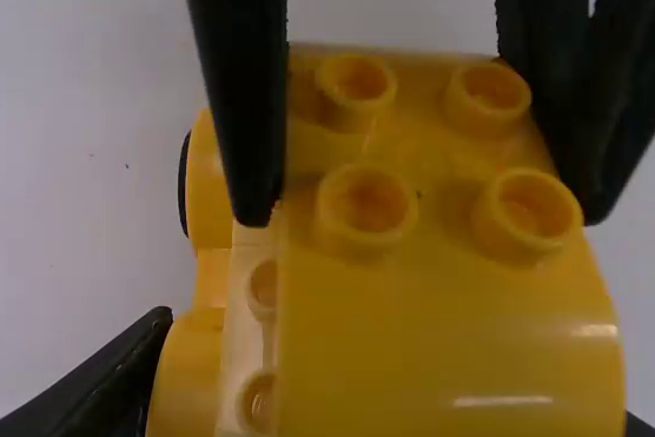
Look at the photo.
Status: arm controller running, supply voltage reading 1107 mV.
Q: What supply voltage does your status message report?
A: 1107 mV
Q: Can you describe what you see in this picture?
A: Black gripper fingers surround a yellow toy building-block piece with round studs on top, above a plain pale surface.
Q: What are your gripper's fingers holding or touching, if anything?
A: They appear to be gripping a yellow toy block assembly.
Q: My fingers need to get to the curved yellow block at (436, 316). Left or right, up or down, forward or back, by how much each, in millimetres? Count right and up and forward as positive.
A: (11, 40, -36)
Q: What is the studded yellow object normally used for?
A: It is a toy used for building things by connecting it with other blocks.
